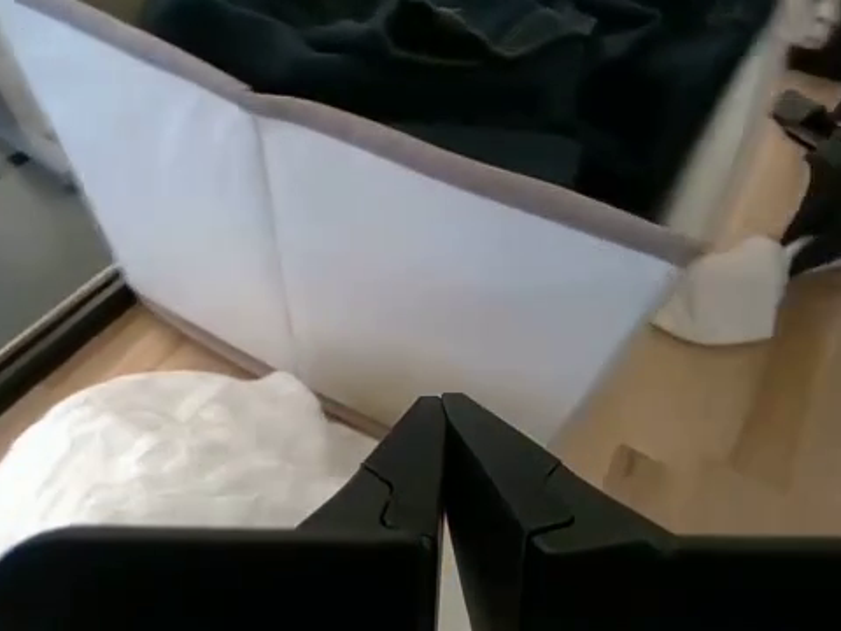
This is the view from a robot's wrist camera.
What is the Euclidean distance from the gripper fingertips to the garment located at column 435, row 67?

Looks like 173 mm.

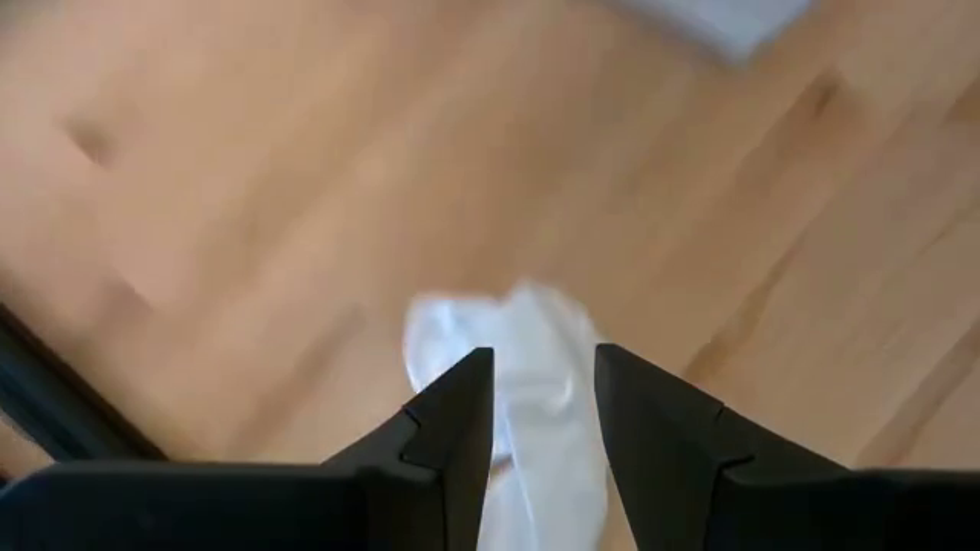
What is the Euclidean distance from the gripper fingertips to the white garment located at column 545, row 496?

Looks like 156 mm.

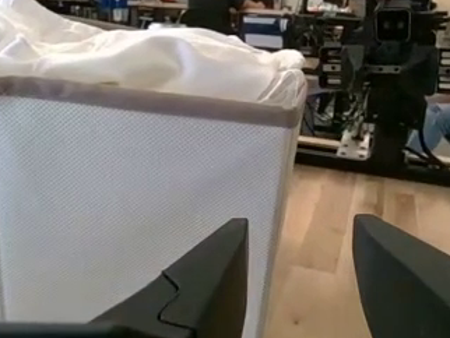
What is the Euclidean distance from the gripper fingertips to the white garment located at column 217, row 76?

Looks like 208 mm.

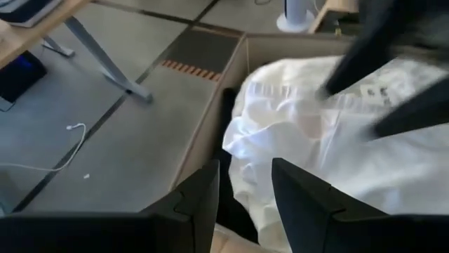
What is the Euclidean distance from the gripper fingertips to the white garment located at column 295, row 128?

Looks like 152 mm.

